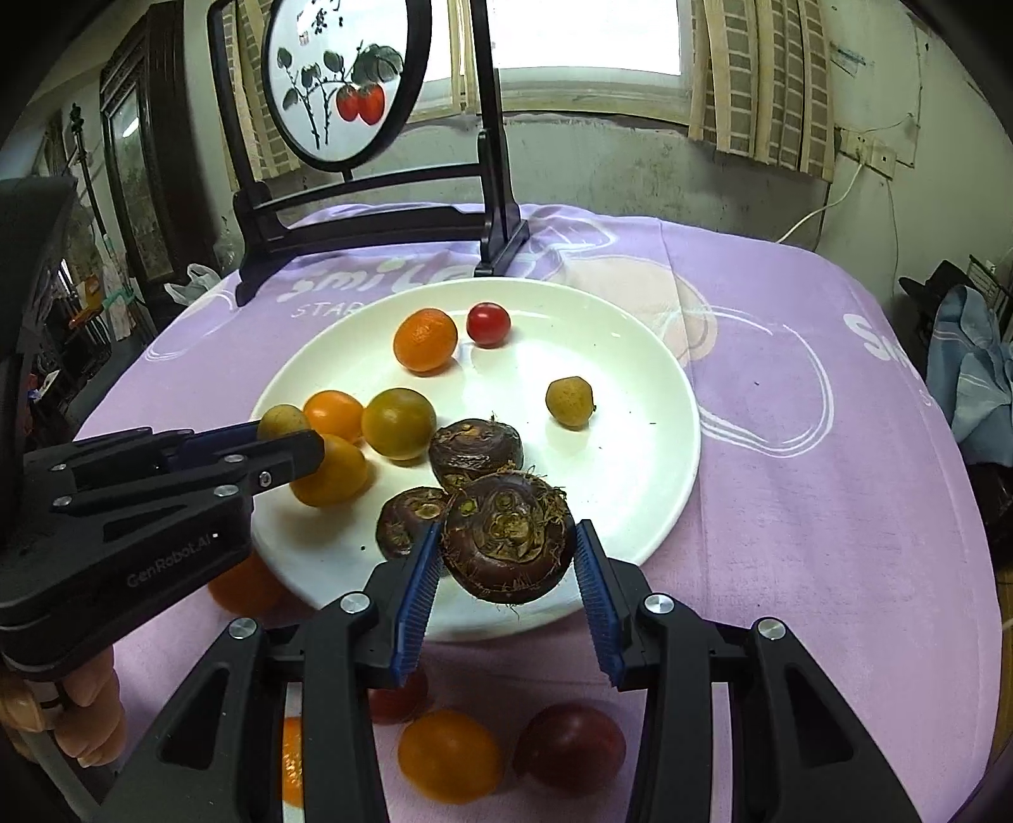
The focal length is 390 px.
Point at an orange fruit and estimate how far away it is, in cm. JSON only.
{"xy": [427, 335], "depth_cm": 23.8}
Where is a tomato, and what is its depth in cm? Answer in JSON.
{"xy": [487, 326], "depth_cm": 25.8}
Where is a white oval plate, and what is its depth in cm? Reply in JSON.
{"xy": [627, 473], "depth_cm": 19.2}
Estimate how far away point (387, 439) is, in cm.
18.9
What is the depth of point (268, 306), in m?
0.37
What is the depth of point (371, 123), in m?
0.27
